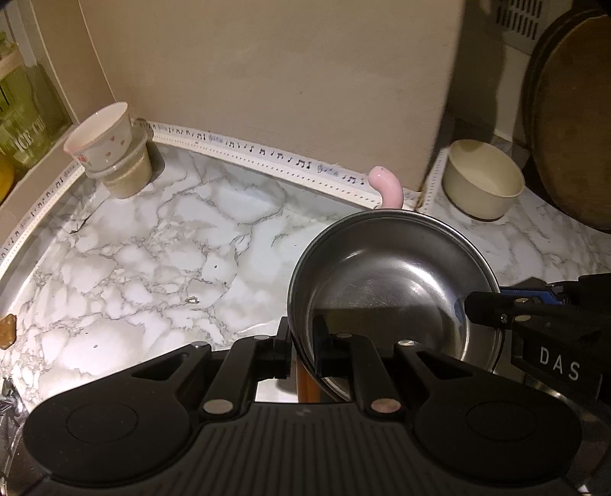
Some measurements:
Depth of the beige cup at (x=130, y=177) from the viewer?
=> About 359 millimeters.
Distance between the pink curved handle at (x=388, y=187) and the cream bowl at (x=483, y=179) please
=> About 269 millimeters.
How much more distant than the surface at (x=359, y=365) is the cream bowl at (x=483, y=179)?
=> About 265 millimeters.
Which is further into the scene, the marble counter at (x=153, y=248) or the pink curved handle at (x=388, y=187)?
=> The marble counter.
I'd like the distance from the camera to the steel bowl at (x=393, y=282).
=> About 177 millimeters.
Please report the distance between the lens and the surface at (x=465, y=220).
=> About 320 millimeters.
